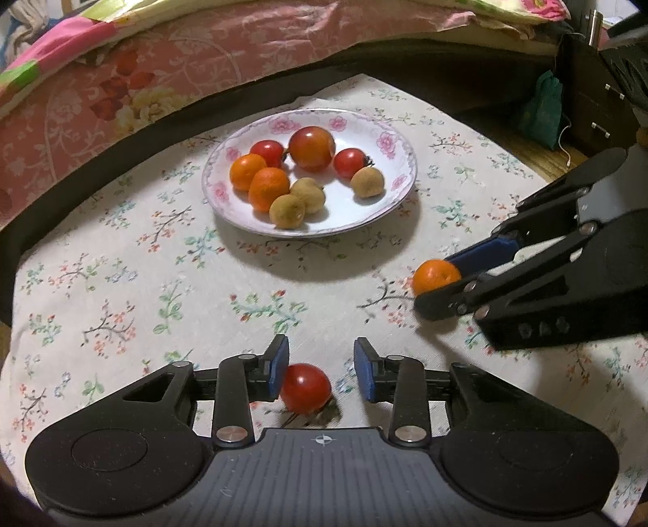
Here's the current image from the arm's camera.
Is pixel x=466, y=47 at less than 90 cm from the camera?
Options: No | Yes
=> Yes
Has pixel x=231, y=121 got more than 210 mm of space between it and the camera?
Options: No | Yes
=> Yes
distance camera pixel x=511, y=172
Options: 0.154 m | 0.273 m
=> 0.273 m
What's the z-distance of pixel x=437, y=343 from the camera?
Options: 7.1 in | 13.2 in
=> 7.1 in
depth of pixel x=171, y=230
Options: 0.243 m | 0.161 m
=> 0.243 m
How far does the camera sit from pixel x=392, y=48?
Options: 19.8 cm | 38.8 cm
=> 38.8 cm
